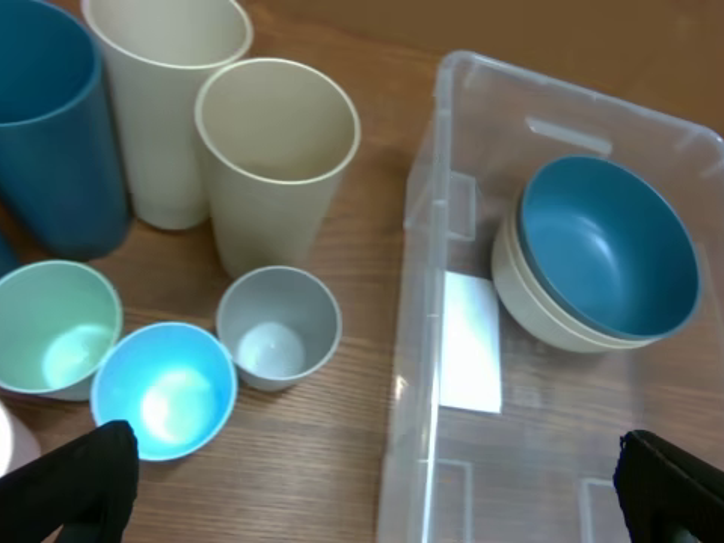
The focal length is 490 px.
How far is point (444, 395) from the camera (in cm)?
40.2
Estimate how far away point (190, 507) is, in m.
0.325
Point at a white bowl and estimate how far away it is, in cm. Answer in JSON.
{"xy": [534, 309], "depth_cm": 39.2}
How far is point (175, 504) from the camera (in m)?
0.324
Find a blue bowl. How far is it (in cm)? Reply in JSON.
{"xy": [605, 239], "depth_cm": 47.1}
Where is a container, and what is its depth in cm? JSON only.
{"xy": [493, 477], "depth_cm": 38.8}
